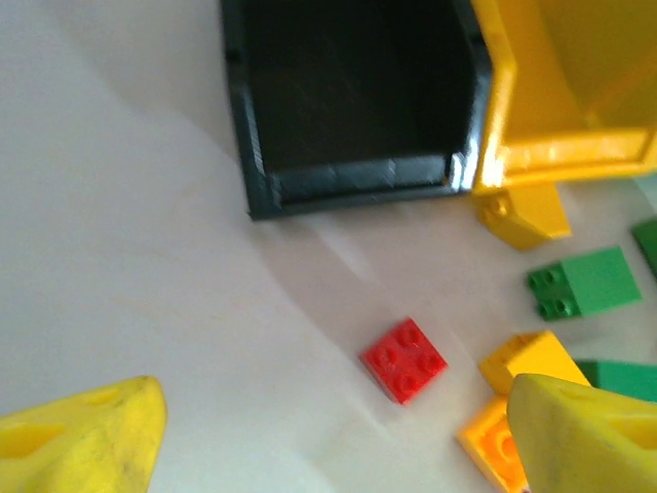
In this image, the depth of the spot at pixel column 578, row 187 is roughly 0.264 metres.
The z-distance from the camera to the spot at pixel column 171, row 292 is 0.217 metres.
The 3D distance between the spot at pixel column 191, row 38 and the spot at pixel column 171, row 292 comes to 0.167 metres.
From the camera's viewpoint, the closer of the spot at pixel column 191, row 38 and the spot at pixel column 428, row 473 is the spot at pixel column 428, row 473.
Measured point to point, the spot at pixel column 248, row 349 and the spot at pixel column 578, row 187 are 0.233 metres apart.
